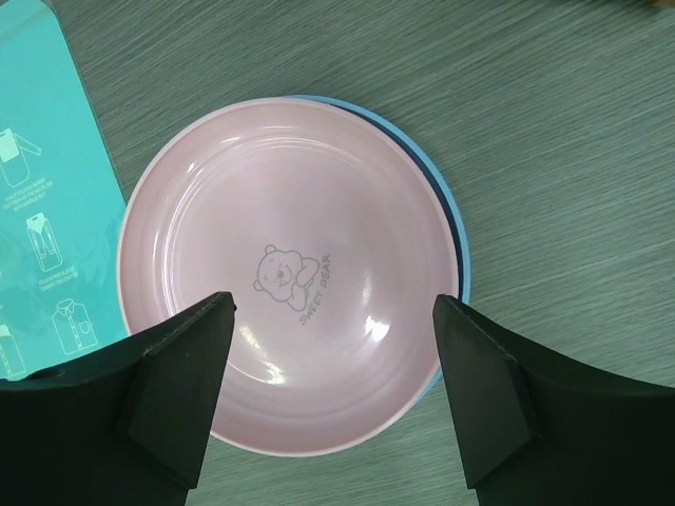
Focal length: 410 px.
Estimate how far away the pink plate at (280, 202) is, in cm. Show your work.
True size ~ 19.4 cm
Edges: (179, 133), (405, 411)
Size in the image = sqrt((405 - 179)**2 + (411 - 133)**2) = 358 px
Distance from the camera = focal length * true size / size in the image = 410 * 19.4 / 358 = 22.2 cm
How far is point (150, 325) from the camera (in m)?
0.25
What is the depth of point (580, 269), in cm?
23.0
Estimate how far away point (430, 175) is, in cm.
20.9
